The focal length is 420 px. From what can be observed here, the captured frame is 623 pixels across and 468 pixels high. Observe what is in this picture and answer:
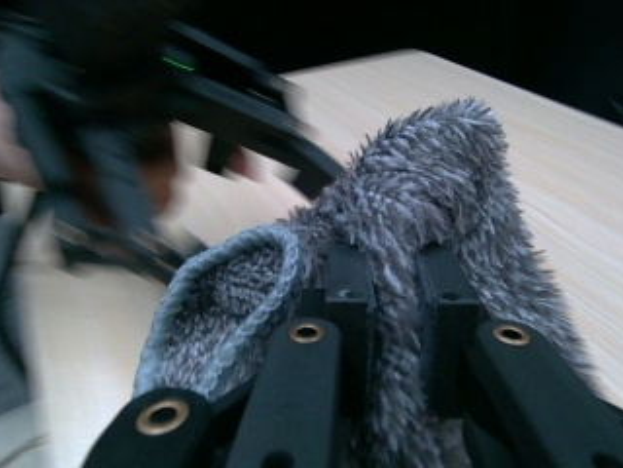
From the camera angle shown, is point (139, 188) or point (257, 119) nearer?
point (139, 188)

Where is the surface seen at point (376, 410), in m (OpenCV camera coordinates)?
(0.012, 0.032, 0.077)

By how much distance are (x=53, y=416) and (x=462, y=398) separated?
0.23m

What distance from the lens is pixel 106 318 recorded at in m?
0.27

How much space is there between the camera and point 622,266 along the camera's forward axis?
29.4cm

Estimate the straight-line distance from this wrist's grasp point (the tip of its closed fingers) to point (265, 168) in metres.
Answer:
0.31

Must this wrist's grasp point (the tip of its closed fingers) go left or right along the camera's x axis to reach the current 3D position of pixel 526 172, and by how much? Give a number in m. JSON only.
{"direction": "right", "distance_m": 0.193}

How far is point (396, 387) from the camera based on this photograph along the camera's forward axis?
0.08m

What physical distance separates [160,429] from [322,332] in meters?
0.03

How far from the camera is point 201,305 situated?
0.11m

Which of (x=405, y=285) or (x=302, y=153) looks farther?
(x=302, y=153)

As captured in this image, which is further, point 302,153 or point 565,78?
point 565,78

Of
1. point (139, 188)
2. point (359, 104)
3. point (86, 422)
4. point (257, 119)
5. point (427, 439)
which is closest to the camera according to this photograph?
point (427, 439)

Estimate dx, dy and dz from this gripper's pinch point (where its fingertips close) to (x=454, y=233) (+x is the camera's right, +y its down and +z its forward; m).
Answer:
(0.015, -0.007, -0.018)

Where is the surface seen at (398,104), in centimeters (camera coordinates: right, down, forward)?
(11.0, -16.4, 52.9)

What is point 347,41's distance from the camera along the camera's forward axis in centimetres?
80.4

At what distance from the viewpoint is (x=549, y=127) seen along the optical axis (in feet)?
1.55

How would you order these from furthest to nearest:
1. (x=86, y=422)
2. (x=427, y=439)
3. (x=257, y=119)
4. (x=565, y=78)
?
(x=565, y=78)
(x=86, y=422)
(x=257, y=119)
(x=427, y=439)

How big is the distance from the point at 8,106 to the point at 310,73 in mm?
520

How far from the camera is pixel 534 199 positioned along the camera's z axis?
36.1cm

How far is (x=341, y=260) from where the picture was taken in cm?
8.6

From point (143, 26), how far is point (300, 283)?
0.13 metres

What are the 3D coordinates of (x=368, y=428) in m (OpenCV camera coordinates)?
(0.011, 0.035, 0.076)

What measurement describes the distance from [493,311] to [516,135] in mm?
431

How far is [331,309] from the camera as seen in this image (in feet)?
0.24

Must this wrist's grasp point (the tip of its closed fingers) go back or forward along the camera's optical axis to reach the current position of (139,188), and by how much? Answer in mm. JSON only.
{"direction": "forward", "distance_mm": 37}
